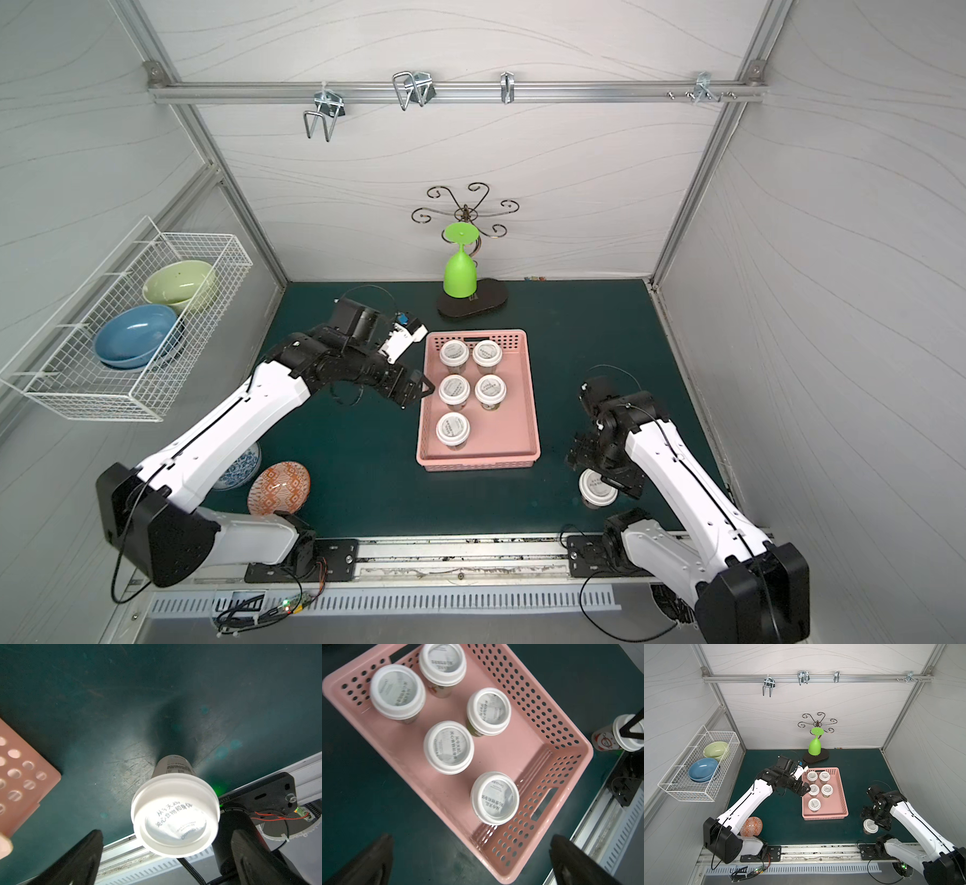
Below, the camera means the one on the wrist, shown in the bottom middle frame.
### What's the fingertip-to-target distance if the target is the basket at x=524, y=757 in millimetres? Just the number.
268

